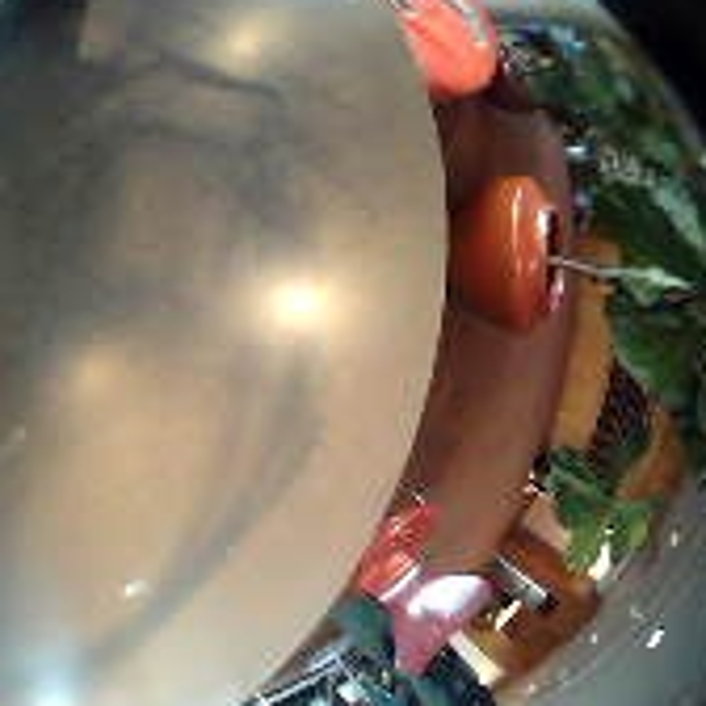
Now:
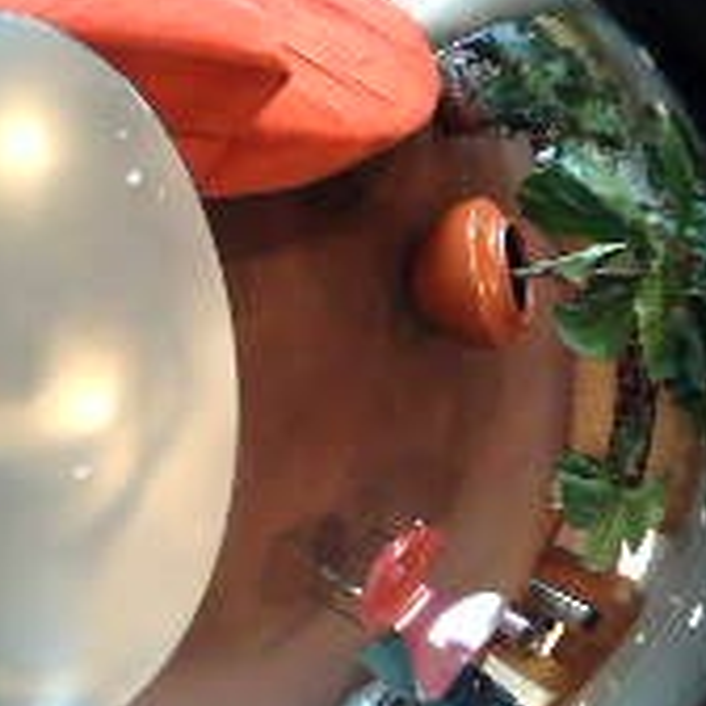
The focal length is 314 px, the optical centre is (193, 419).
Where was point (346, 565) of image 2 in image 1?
hidden
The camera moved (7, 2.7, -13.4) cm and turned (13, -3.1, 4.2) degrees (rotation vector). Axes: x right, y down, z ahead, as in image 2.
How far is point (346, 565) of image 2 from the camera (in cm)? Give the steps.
Match in image 1: hidden, so can't triangulate
Depth by eye ≈ 143.0 cm
